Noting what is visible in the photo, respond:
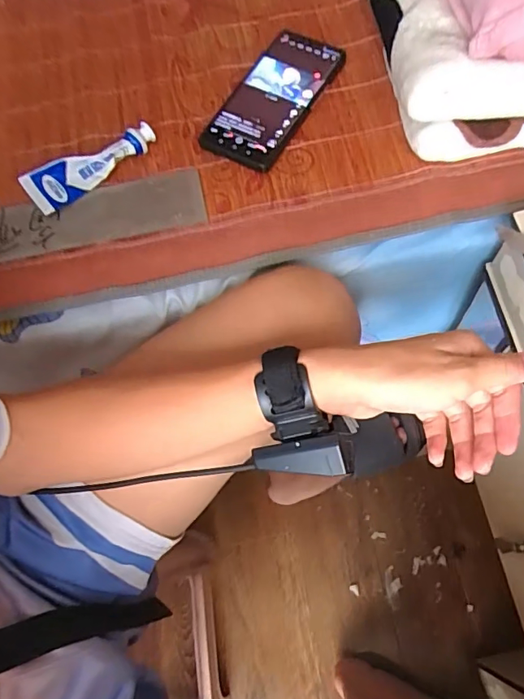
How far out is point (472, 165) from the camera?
1.537 ft

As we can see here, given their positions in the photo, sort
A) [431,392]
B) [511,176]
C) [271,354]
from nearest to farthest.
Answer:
[431,392] → [271,354] → [511,176]

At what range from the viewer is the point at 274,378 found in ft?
1.045

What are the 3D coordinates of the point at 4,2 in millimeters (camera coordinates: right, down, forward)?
(-284, -380, 641)

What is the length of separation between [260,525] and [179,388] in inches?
22.81

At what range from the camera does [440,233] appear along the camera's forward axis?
45.1cm

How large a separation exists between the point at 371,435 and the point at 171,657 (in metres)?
0.501

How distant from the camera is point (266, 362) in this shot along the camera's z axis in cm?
32.8

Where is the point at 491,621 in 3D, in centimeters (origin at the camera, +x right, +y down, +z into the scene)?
(37.5, 44.4, 72.0)

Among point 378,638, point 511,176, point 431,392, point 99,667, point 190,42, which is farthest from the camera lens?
point 378,638

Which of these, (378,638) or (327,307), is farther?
(378,638)

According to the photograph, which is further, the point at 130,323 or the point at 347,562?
the point at 347,562

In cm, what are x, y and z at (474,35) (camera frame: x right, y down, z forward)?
(16.4, -23.4, 40.1)

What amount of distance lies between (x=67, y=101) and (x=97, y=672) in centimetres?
54.7

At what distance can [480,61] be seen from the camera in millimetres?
416

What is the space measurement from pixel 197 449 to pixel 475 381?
7.73 inches

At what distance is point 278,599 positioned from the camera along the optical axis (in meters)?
0.786

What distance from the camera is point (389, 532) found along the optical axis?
0.818m

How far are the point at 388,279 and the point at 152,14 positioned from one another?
1.331ft

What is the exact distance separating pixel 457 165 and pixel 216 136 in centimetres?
22.9

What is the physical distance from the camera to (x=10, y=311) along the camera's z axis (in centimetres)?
45.5

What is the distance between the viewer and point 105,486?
38.3 centimetres
